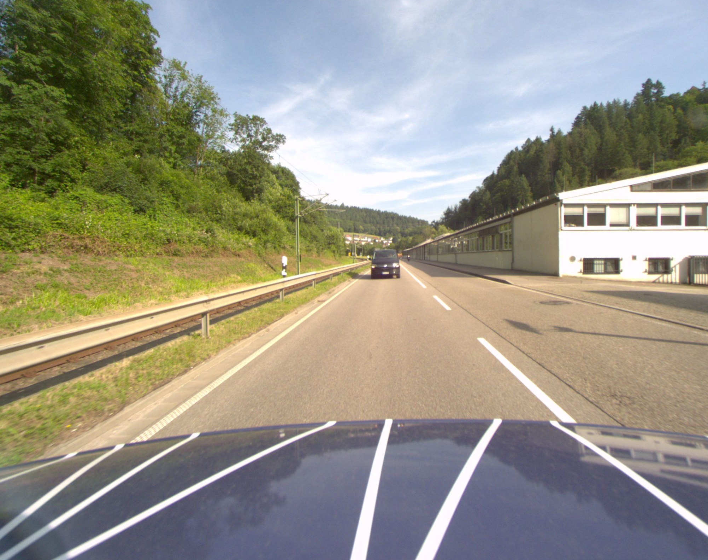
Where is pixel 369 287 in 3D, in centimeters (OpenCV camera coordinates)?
(93, 35, 1657)

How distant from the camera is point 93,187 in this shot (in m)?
24.6

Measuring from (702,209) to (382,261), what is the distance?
1773 cm

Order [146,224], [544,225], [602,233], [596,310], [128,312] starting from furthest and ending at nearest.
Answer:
[146,224], [544,225], [602,233], [128,312], [596,310]

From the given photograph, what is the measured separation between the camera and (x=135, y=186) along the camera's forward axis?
2780cm

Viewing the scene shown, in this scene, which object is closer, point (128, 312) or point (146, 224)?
point (128, 312)

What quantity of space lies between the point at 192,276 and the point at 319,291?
1023 cm

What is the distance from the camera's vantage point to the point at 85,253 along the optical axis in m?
17.3

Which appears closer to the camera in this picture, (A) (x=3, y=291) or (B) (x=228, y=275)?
(A) (x=3, y=291)

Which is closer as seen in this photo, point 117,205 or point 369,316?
point 369,316

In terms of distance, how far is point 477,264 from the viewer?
32.2 metres

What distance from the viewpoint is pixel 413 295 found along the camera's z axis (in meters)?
12.8

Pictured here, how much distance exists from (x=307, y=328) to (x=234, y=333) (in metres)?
1.59

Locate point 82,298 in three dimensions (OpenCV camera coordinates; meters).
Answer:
(-9.60, 0.62, 12.81)

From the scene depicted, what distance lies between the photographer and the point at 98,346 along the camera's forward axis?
12.8 feet

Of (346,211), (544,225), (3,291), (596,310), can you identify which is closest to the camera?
(596,310)

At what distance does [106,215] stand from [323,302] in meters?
17.2

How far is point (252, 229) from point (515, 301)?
1385 inches

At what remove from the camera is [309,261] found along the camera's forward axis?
48479 millimetres

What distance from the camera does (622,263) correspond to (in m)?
15.4

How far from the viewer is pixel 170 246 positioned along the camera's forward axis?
22482 mm

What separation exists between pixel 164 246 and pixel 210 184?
144ft

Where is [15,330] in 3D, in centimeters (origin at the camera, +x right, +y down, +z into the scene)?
(-864, 126, 950)
